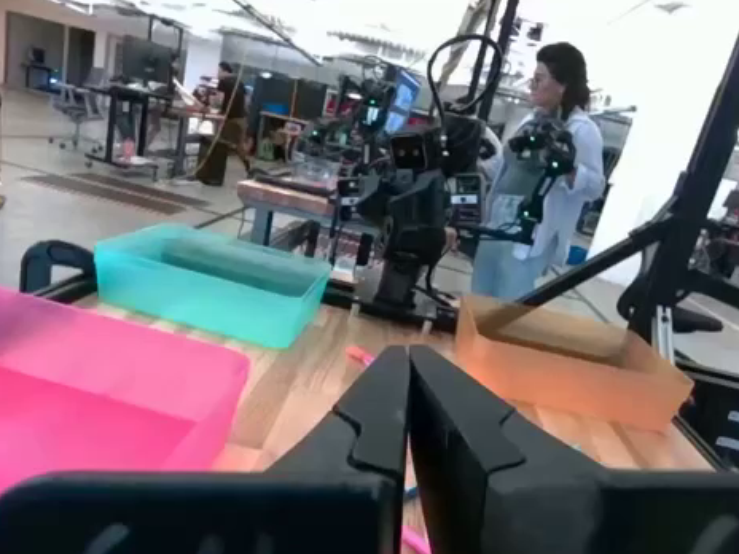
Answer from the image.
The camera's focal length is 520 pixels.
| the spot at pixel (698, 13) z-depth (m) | 4.11 |
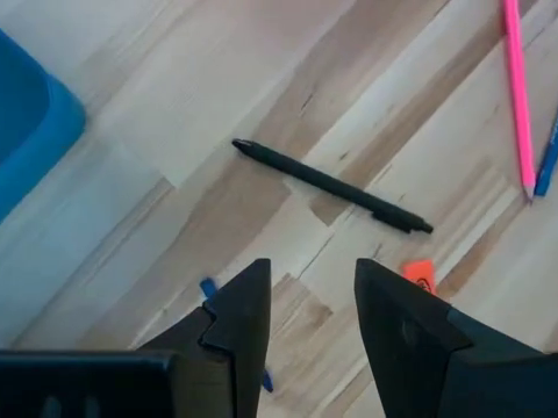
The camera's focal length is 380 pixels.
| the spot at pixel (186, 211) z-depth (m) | 0.24 |
